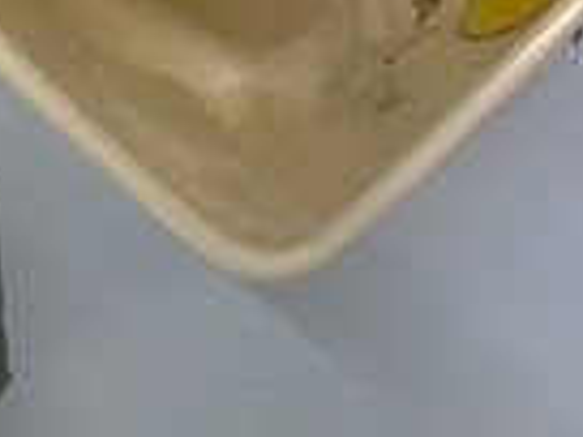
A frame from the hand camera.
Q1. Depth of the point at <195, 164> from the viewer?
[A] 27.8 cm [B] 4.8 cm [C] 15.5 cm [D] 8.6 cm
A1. A

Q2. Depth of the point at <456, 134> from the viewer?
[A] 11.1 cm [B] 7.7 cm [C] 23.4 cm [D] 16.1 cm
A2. C

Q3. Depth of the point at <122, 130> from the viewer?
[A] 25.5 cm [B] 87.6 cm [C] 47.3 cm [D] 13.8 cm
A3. A

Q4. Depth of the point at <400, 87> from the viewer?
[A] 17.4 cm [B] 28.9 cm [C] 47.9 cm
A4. B

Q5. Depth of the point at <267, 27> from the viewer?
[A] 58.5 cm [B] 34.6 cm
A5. B

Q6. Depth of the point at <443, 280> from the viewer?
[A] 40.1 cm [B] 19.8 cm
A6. A

